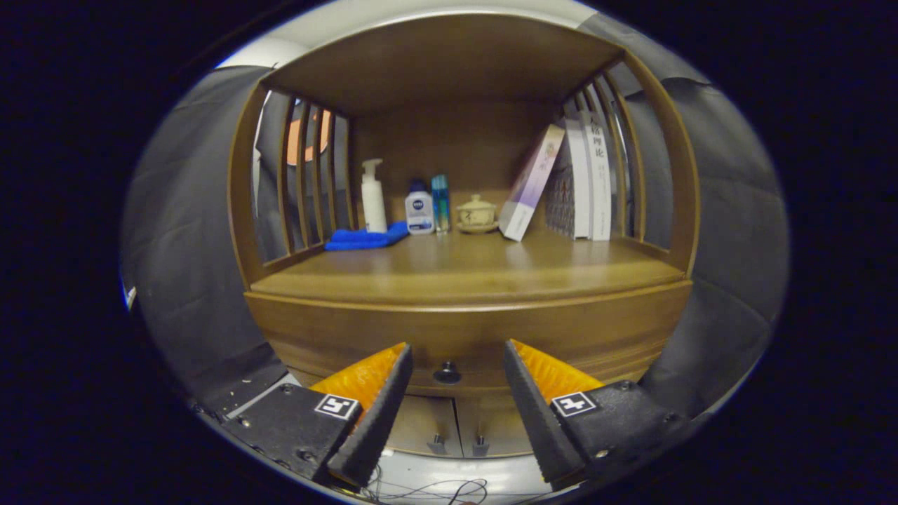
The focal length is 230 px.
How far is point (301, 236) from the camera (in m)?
0.339
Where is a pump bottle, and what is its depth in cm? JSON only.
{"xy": [372, 197], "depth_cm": 43.5}
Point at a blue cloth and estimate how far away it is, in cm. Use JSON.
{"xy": [365, 238], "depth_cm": 38.6}
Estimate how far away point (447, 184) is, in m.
0.465
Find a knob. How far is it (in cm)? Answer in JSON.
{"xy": [446, 372], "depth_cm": 17.9}
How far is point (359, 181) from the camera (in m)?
0.500
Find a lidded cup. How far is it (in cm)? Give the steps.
Position in the image: (477, 213)
Endpoints: (457, 214), (495, 214)
Span in the image = 495 - 457 = 38 px
True span ≈ 7.5 cm
Distance from the camera = focal length × true span / span in the image = 230 × 7.5 / 38 = 45.4 cm
